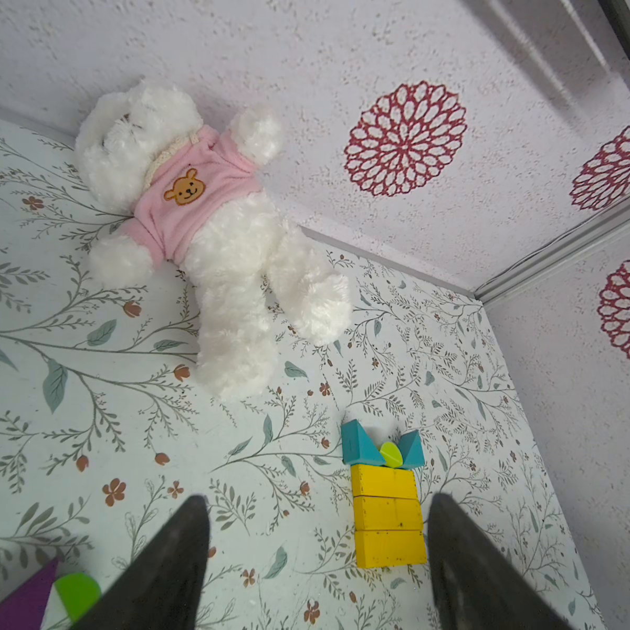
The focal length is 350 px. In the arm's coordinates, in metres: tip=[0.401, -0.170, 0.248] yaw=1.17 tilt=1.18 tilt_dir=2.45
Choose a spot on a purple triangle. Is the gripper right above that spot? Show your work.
Purple triangle: at (28, 596)
Where the gripper would land: (134, 553)
Error right in the picture ~ -0.057 m
Error up in the picture ~ -0.022 m
Picture right, in the arm's axes = (cos(yaw), sin(yaw)) = (cos(1.17), sin(1.17)) = (0.390, 0.921)
Picture up, in the arm's axes = (-sin(yaw), cos(yaw)) = (-0.921, 0.390)
Move = error right * picture right + error up * picture up = -0.057 * (0.390, 0.921) + (-0.022) * (-0.921, 0.390) = (-0.002, -0.061) m
Target = tip + move = (0.401, -0.170) + (-0.002, -0.061) = (0.399, -0.231) m
Distance to move = sqrt((-0.002)**2 + (-0.061)**2) = 0.061 m
Lined up (within 0.02 m)? 0.061 >= 0.02, so no
